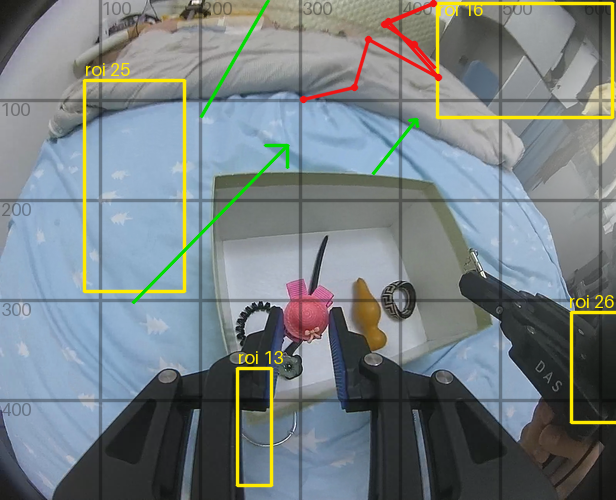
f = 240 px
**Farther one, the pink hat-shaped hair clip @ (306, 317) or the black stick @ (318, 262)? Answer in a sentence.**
Comparing how far the pink hat-shaped hair clip @ (306, 317) and the black stick @ (318, 262) are from the camera, the farther is the black stick.

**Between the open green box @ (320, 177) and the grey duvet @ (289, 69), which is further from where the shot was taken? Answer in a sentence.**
Of the pair the grey duvet @ (289, 69) and the open green box @ (320, 177), the one farther out is the grey duvet.

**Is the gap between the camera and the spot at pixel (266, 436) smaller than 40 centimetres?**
Yes

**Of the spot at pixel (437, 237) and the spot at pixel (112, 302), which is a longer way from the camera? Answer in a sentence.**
Of the two, the spot at pixel (437, 237) and the spot at pixel (112, 302), the farther is the spot at pixel (437, 237).

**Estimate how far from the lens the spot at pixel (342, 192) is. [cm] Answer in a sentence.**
From where the picture was taken, the spot at pixel (342, 192) is about 22.6 centimetres away.

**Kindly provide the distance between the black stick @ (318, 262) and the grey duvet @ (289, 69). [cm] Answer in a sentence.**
The distance separating the black stick @ (318, 262) and the grey duvet @ (289, 69) is roughly 42.2 centimetres.

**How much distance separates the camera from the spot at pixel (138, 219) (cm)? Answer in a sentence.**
The camera is separated from the spot at pixel (138, 219) by 24.4 centimetres.

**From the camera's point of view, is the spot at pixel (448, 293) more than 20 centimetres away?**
Yes

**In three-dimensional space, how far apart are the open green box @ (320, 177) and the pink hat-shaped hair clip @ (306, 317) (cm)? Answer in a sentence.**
Measured point to point, the open green box @ (320, 177) and the pink hat-shaped hair clip @ (306, 317) are 12.9 centimetres apart.

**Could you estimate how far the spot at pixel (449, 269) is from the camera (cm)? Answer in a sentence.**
The z-distance from the camera to the spot at pixel (449, 269) is 23.4 centimetres.

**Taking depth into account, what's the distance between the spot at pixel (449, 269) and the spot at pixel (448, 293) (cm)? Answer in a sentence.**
The spot at pixel (449, 269) and the spot at pixel (448, 293) are 2.9 centimetres apart.

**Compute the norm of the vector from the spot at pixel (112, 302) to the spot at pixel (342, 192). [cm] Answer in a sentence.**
Going straight from the spot at pixel (112, 302) to the spot at pixel (342, 192) covers 27.5 centimetres.

